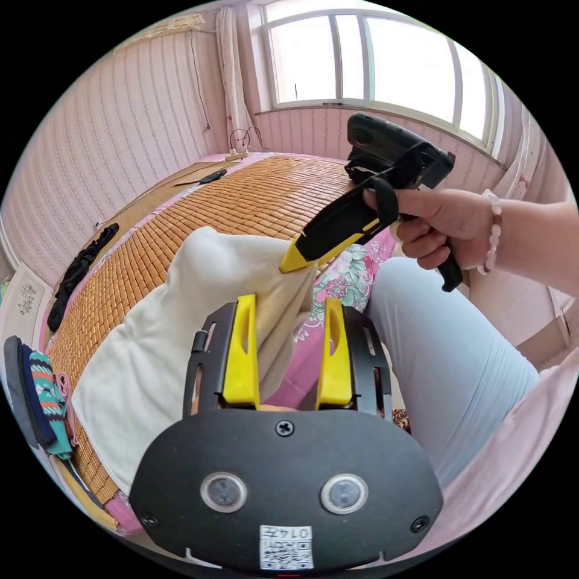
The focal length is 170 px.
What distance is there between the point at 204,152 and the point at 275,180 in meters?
1.582

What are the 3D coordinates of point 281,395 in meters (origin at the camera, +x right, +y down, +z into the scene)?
(-0.015, 0.150, 0.228)

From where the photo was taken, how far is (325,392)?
6.3 centimetres

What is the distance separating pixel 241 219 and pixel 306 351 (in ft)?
1.366

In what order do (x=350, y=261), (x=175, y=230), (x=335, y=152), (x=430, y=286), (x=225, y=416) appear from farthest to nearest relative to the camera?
1. (x=335, y=152)
2. (x=175, y=230)
3. (x=350, y=261)
4. (x=430, y=286)
5. (x=225, y=416)

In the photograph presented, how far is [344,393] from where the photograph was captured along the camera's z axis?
0.062 meters

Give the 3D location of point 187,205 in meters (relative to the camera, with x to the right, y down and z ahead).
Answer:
(-0.458, -0.393, 0.600)

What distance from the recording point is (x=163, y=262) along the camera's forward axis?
40.4 centimetres

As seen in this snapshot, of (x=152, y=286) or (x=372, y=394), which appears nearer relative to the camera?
(x=372, y=394)

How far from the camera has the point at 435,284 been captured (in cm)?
22.0

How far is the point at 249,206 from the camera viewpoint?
1.672 feet

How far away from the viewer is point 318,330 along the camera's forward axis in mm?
274

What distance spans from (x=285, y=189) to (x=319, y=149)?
116.4cm

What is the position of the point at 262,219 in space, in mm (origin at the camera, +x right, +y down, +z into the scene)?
(-85, -216, 452)

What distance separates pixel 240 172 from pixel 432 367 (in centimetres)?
108.7

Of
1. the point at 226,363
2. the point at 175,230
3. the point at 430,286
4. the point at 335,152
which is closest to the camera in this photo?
the point at 226,363

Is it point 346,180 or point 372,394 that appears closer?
point 372,394

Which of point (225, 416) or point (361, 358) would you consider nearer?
point (225, 416)

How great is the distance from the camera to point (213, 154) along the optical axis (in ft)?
4.600

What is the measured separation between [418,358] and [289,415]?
0.235 m

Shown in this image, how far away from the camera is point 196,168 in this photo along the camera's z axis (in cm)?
105.2

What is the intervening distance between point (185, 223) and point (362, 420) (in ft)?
2.215

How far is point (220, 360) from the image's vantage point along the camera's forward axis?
73 mm
